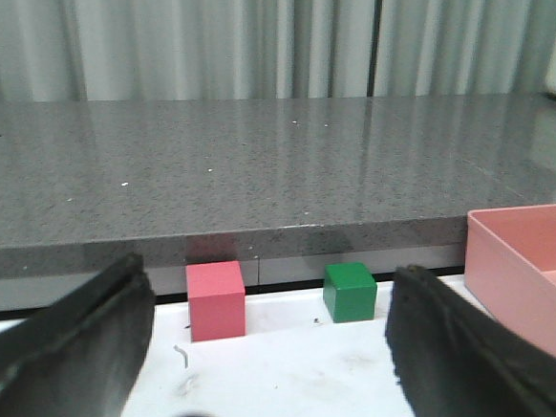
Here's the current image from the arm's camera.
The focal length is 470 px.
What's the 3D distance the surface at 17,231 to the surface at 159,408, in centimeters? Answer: 25.1 cm.
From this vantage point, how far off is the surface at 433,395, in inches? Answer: 3.7 in.
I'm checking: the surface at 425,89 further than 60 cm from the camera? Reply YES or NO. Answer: YES.
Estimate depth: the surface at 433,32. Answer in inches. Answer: 42.9 in.
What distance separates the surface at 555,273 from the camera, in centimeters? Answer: 64.1 cm.
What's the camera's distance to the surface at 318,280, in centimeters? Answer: 60.1 cm.
